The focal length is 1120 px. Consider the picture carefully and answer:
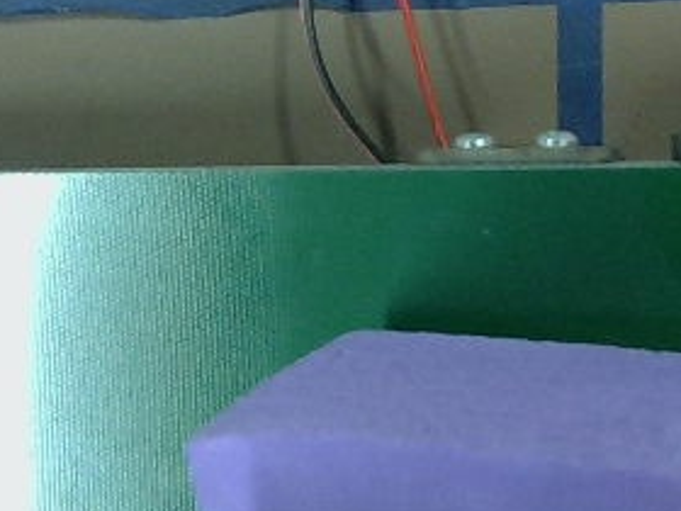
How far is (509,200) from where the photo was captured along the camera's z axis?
0.191m

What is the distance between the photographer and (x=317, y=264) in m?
0.201

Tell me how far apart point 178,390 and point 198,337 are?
0.035 ft

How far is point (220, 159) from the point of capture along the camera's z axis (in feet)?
0.902

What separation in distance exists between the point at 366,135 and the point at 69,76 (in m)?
0.077

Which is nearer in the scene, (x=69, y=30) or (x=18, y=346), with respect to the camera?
(x=18, y=346)

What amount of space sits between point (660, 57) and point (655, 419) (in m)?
0.122

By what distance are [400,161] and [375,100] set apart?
1.6 centimetres

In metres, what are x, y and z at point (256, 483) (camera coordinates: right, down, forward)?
(-0.011, 0.029, 0.148)

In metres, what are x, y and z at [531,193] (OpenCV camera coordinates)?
(0.033, -0.011, 0.191)

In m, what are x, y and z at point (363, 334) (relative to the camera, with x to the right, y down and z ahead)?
(0.004, 0.013, 0.194)

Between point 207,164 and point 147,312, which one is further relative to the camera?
point 207,164

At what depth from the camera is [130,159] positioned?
0.919ft

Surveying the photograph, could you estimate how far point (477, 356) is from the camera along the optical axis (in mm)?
182

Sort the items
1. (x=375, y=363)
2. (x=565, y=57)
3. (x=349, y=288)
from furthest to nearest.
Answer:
(x=565, y=57), (x=349, y=288), (x=375, y=363)

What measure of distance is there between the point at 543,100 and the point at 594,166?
7.1cm

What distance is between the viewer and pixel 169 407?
0.210m

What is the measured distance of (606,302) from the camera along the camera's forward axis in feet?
0.625

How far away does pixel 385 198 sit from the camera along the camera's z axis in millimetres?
196

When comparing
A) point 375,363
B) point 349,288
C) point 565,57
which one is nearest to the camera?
point 375,363

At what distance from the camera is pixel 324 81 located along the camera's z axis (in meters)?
0.256

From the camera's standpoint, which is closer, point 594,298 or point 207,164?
point 594,298
